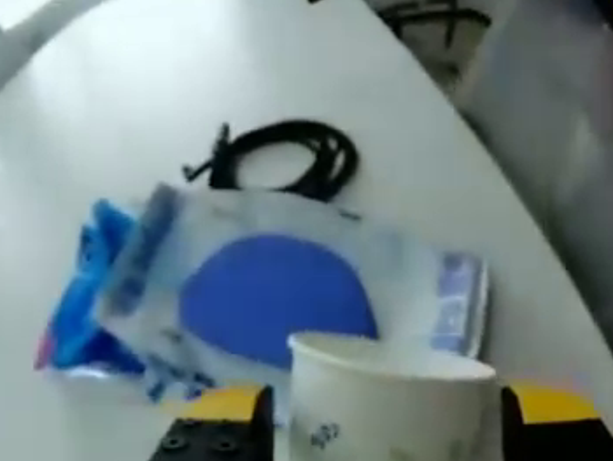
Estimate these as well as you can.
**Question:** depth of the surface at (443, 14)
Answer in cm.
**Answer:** 144.3 centimeters

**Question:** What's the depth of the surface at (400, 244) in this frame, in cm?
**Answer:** 20.2 centimeters

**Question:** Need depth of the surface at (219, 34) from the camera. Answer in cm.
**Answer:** 52.8 centimeters

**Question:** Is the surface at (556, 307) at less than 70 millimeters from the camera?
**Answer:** nope

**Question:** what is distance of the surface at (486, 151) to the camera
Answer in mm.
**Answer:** 250 millimeters

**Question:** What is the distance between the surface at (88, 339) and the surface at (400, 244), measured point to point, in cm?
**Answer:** 19.4 centimeters

